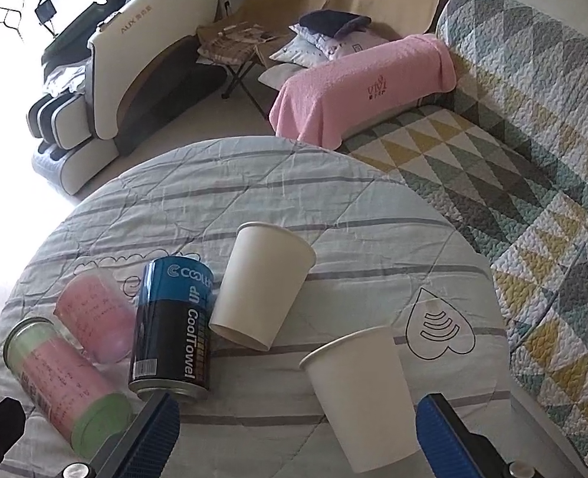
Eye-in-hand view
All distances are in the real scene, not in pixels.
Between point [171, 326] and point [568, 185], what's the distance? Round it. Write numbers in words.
one hundred thirteen centimetres
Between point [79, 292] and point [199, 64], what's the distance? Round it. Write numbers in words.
one hundred ninety-two centimetres
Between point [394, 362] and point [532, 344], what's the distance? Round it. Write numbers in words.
sixty centimetres
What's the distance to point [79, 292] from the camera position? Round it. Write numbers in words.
twenty-eight centimetres
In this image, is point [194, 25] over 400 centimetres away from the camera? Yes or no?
no
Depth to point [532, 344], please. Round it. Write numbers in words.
sixty-two centimetres
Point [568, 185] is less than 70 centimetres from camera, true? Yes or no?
no
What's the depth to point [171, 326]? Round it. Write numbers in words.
twenty-six centimetres
